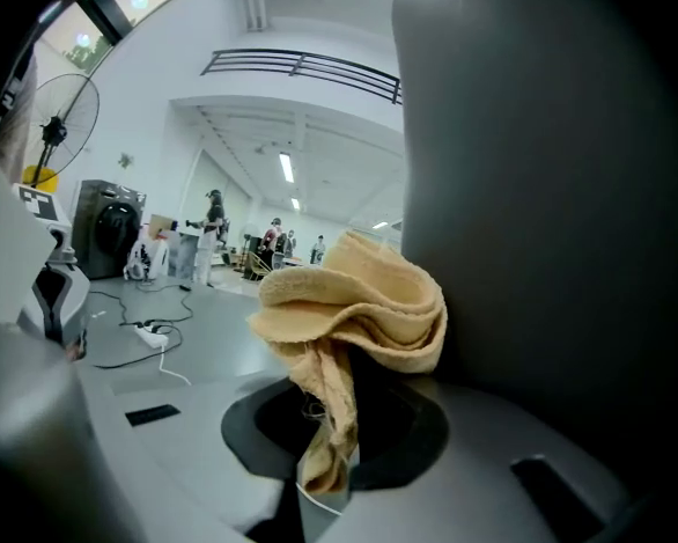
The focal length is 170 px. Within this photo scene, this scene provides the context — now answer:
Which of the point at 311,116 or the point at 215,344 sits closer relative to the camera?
the point at 215,344

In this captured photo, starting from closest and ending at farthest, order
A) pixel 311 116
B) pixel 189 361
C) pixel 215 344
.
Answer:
pixel 189 361, pixel 215 344, pixel 311 116

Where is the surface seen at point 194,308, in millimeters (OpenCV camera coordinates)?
(-1055, 273, 1062)

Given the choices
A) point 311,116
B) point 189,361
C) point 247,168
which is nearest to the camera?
point 189,361

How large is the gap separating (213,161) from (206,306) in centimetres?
406.1

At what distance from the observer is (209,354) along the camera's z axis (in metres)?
0.655

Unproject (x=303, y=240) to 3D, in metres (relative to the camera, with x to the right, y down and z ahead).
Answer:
(-1.230, -1.085, 5.967)

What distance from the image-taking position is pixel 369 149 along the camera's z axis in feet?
8.560

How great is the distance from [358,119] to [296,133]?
1168 millimetres

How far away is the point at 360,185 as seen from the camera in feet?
12.922

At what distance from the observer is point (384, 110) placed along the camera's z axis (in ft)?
5.633

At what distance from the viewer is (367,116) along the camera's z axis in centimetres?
172.0

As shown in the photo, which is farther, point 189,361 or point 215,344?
point 215,344

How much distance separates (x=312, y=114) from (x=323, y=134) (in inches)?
27.86

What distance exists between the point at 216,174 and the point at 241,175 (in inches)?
35.53

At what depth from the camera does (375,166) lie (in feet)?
9.969

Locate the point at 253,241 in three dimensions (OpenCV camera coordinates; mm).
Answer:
(-2030, -715, 3914)

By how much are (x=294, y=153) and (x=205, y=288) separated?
3048 millimetres

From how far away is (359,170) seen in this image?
10.959 feet

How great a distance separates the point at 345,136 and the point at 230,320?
2967 millimetres

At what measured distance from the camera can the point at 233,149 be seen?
323.4 centimetres

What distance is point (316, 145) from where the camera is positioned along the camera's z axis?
9.131 feet

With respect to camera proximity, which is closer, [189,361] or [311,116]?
[189,361]
